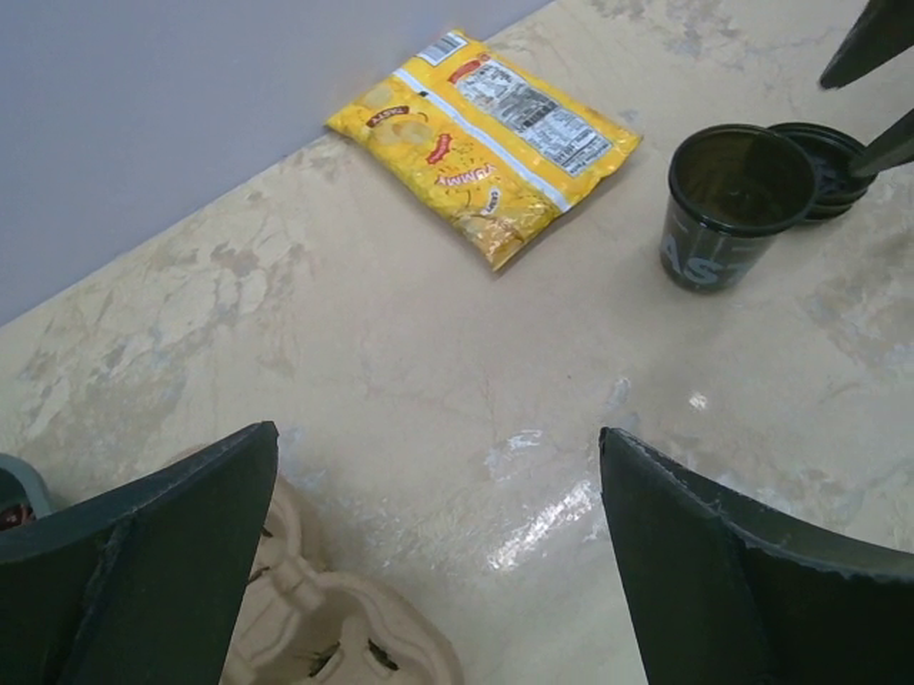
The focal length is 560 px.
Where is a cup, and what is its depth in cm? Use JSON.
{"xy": [740, 179], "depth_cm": 40.3}
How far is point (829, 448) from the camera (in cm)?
36.7
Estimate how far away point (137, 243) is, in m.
0.500
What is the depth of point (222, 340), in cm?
44.8
